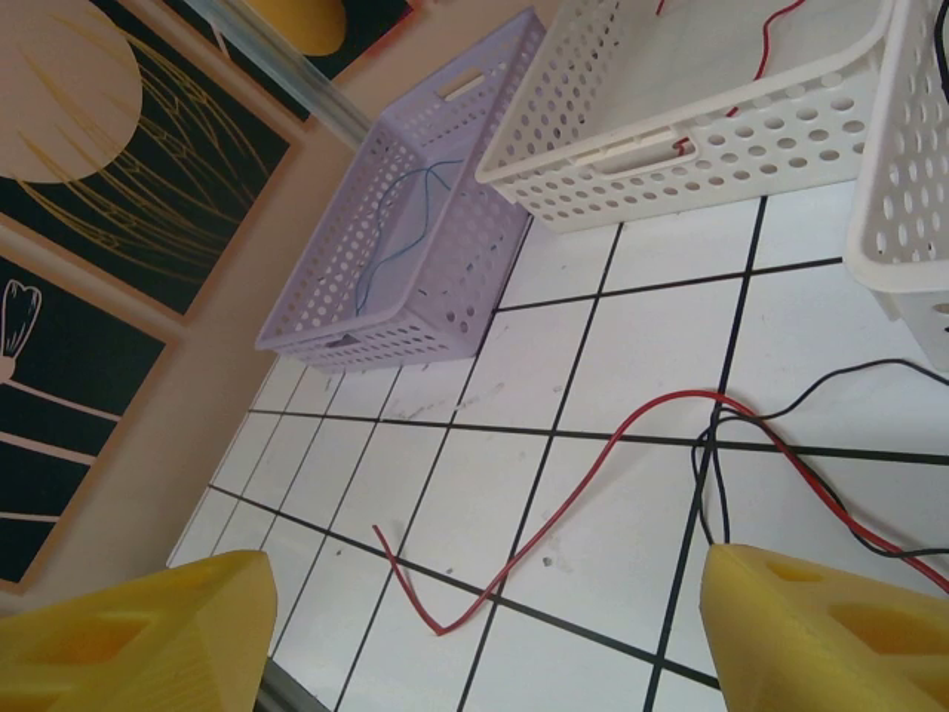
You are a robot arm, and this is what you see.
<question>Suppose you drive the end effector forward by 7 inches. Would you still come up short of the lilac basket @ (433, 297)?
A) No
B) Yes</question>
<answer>B</answer>
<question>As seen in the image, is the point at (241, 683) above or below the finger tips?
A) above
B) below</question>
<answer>B</answer>
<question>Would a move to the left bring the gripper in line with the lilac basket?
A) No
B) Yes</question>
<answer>B</answer>
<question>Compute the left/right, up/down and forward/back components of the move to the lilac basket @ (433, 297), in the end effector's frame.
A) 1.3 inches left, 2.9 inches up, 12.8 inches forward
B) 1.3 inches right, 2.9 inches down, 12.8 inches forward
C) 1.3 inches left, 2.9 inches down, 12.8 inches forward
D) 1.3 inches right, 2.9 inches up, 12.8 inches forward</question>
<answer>C</answer>
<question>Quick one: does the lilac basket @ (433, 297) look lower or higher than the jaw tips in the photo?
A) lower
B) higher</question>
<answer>B</answer>
